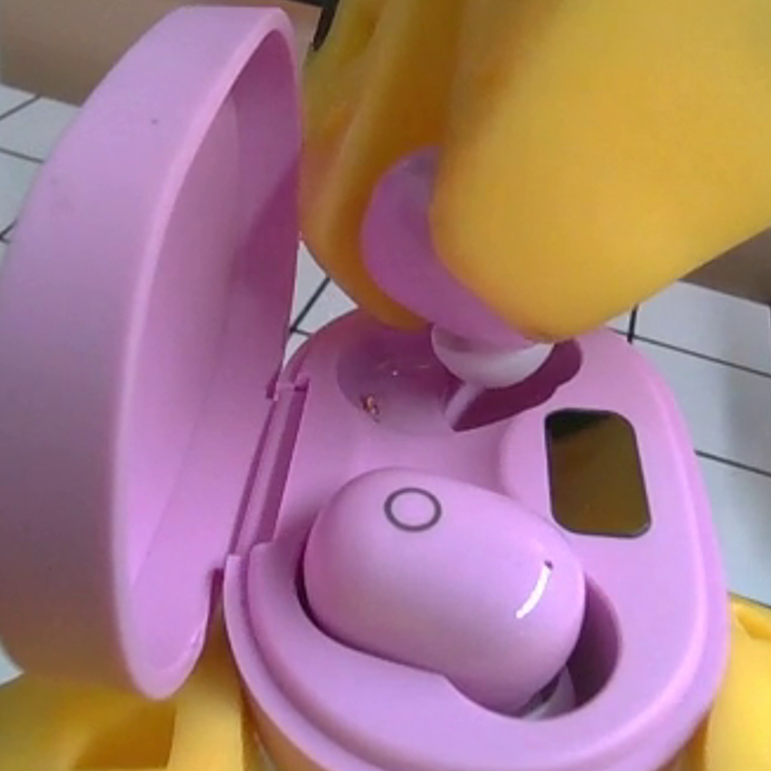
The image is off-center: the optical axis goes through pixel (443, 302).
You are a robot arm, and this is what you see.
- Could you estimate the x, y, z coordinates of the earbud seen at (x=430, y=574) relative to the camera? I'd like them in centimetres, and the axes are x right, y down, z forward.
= (-0.1, 1.9, 6.5)
